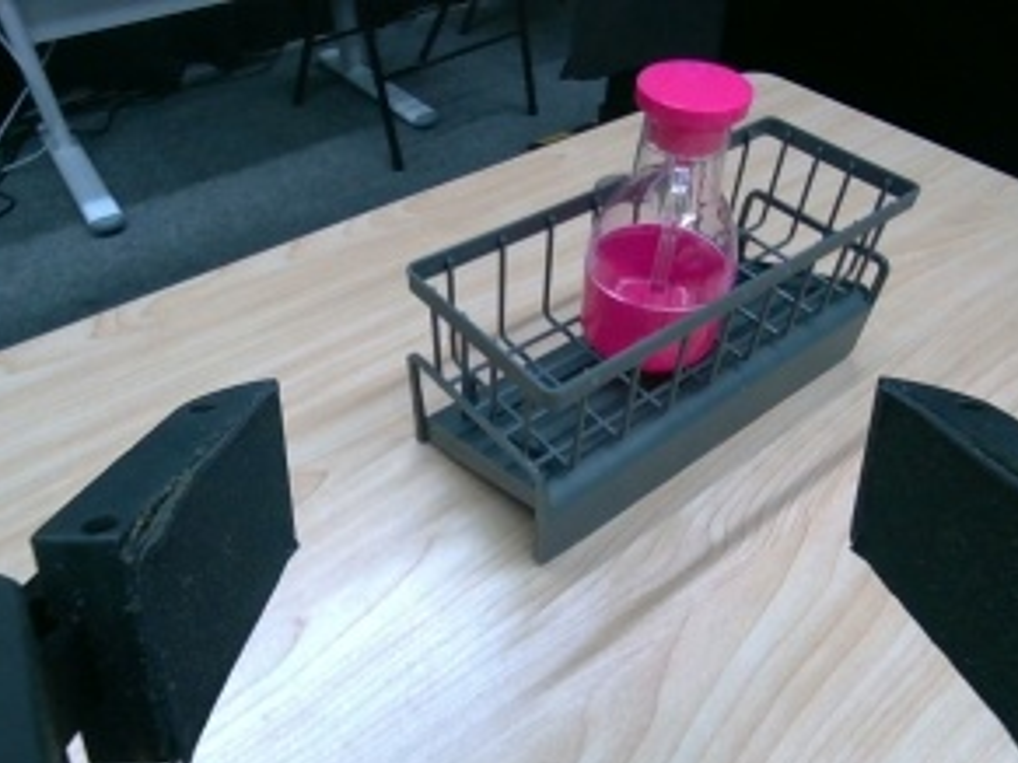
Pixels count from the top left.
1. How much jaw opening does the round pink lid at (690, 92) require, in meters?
Approximately 0.037 m
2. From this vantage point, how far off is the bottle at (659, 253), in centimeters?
Approximately 30.2 cm
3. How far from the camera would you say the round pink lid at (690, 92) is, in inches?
Approximately 10.7 in
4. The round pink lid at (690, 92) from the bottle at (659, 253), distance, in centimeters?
Approximately 6.0 cm
